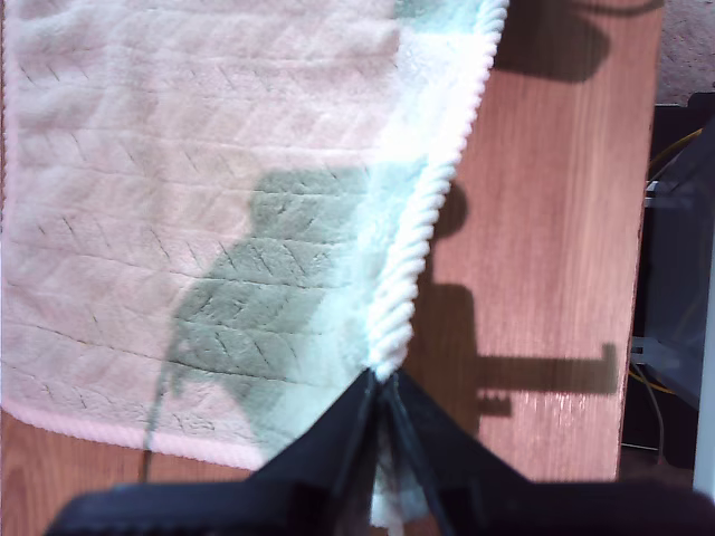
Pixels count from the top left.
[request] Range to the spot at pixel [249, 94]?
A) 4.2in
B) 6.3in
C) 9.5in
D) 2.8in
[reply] C)
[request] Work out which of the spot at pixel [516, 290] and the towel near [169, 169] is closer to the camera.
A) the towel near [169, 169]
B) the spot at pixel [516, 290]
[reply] B)
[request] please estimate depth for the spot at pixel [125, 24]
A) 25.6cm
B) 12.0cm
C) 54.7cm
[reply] A)
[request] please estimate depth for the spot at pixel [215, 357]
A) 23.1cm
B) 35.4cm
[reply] A)
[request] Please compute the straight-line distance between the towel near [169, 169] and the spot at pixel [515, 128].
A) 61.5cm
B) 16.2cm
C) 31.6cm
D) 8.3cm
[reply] B)
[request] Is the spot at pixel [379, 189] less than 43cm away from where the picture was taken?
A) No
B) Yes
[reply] B)
